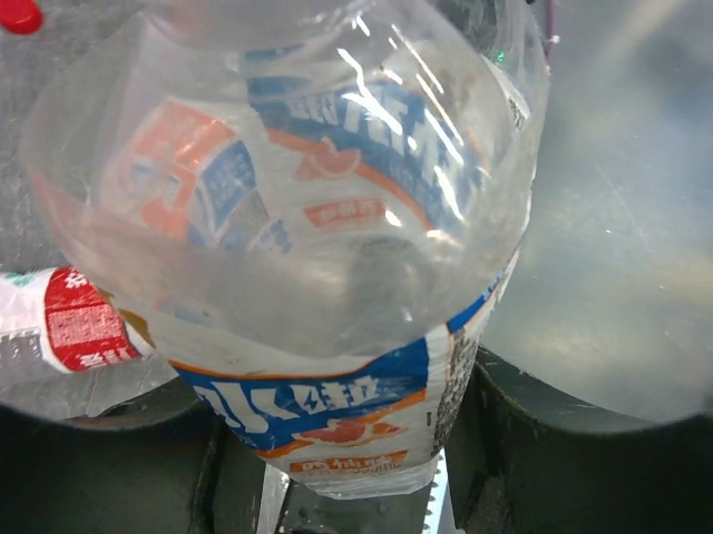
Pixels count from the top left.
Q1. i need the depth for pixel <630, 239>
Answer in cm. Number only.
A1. 46.7

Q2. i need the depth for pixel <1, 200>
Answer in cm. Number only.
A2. 32.6

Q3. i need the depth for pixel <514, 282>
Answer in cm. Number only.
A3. 42.3

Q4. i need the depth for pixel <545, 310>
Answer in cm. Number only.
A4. 42.4

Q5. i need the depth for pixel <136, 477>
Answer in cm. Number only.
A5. 5.4

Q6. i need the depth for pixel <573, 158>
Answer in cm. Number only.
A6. 46.9

